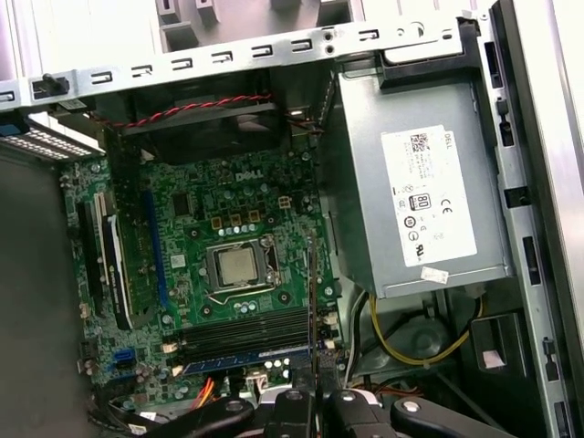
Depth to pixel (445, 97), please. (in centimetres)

roughly 21.2 cm

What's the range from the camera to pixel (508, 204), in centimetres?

roughly 20.2 cm

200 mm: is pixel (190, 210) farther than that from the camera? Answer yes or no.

yes

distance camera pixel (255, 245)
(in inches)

roughly 13.5 in

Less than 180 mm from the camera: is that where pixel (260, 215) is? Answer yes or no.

no

